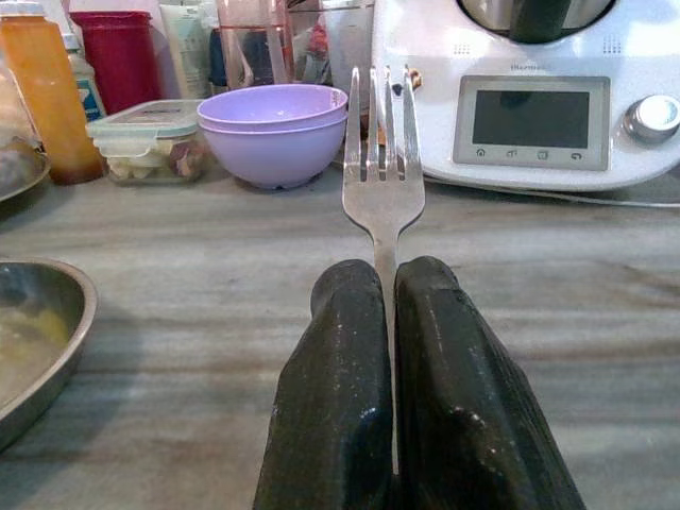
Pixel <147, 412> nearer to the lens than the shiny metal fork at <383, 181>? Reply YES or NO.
NO
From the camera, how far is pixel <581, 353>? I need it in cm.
It's about 20.3 cm away.
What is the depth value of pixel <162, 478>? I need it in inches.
Estimated at 6.0 in.
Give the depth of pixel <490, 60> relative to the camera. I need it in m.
I'd estimate 0.370 m.
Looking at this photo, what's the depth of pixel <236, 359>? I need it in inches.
8.1 in.
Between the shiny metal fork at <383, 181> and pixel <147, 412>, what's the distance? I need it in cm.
Estimated: 13.7 cm.
